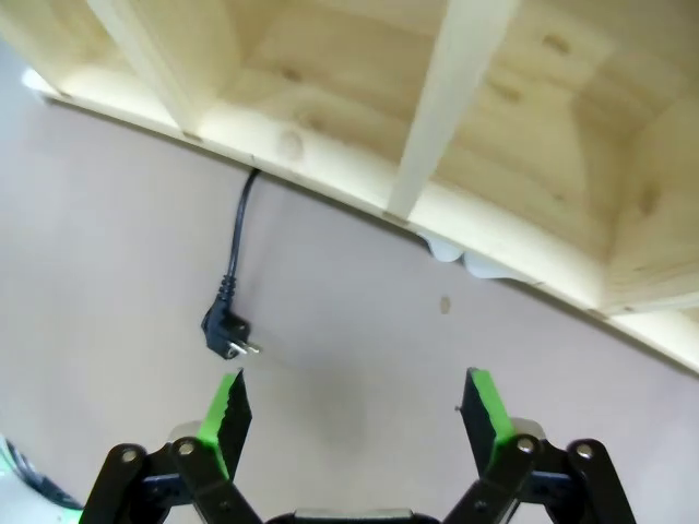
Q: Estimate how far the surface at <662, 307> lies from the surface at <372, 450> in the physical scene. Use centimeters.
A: 26.2
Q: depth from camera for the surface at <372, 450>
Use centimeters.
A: 32.5
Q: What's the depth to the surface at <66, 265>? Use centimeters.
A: 34.6
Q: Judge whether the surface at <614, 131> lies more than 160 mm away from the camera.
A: Yes.
